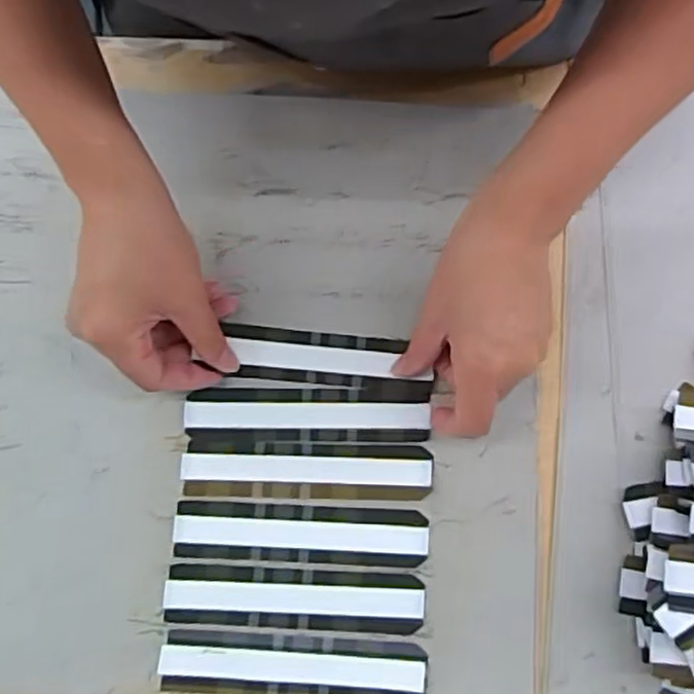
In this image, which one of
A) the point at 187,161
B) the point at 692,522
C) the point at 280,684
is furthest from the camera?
the point at 187,161

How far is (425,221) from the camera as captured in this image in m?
0.448

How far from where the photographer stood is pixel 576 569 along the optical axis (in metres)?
0.395

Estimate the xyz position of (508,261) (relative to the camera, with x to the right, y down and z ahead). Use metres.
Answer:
(0.079, -0.042, 0.348)

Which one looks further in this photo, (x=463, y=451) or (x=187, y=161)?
(x=187, y=161)

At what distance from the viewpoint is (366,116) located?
46.5 centimetres

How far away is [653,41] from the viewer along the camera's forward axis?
0.985ft

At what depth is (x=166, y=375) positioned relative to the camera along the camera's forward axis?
1.333 feet

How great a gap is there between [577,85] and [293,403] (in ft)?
0.759

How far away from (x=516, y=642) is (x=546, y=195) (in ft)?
0.778

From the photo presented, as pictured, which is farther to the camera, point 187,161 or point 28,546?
point 187,161

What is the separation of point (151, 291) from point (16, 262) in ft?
0.462

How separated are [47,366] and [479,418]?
257 mm

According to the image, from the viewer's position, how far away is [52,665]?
405mm

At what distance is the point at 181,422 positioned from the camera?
431 millimetres

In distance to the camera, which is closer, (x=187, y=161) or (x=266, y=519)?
(x=266, y=519)

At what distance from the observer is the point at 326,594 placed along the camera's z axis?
0.405 meters

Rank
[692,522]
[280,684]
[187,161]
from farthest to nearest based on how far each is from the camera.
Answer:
[187,161]
[280,684]
[692,522]

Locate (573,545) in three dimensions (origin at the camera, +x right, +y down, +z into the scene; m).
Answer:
(0.128, 0.112, 0.398)

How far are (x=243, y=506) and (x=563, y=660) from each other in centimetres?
19.7

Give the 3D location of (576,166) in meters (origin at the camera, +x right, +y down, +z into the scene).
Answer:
(0.109, -0.085, 0.332)

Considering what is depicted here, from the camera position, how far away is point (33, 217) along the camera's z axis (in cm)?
46.7

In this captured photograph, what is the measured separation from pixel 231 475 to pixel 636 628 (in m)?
0.239
